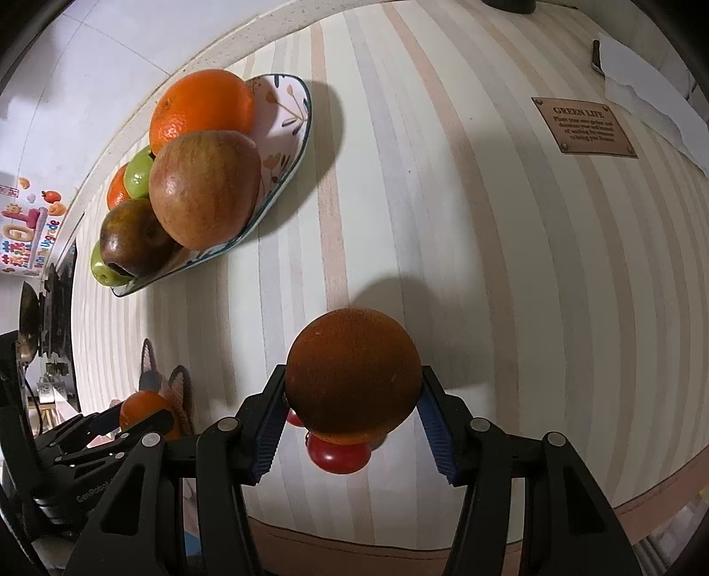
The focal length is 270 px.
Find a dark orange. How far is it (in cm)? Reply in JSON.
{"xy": [352, 383], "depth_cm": 8.5}
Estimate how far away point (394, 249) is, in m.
0.137
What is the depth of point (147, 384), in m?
0.207
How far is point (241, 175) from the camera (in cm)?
10.8
